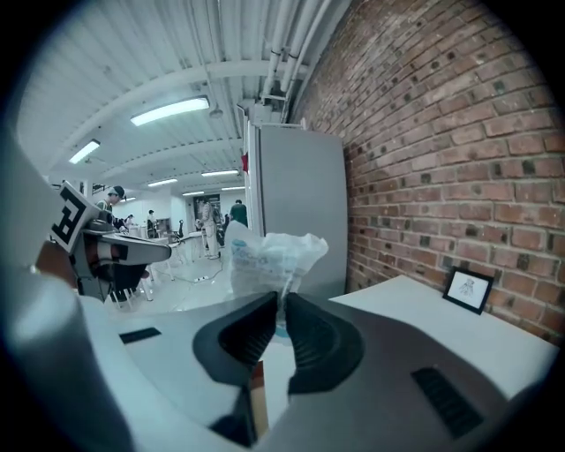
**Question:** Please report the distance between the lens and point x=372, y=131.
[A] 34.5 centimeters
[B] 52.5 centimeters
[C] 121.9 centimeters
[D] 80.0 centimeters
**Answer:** [B]

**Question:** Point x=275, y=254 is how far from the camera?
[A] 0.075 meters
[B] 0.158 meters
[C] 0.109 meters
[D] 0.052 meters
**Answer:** [C]

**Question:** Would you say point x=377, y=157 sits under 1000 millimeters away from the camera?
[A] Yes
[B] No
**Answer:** [A]

